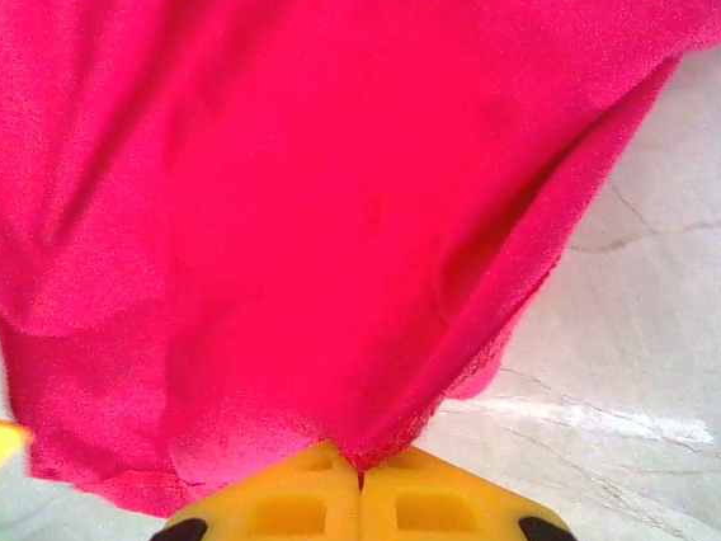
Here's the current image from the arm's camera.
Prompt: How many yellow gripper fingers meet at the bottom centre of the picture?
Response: Two yellow fingers meet there.

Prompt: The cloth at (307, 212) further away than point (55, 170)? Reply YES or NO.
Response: NO

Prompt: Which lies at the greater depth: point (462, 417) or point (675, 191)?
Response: Point (462, 417)

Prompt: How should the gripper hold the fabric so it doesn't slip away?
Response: Pinch it firmly by the edge

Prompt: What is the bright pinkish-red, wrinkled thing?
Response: A piece of cloth

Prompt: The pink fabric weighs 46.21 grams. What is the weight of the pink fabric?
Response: The pink fabric weighs 46.21 grams.

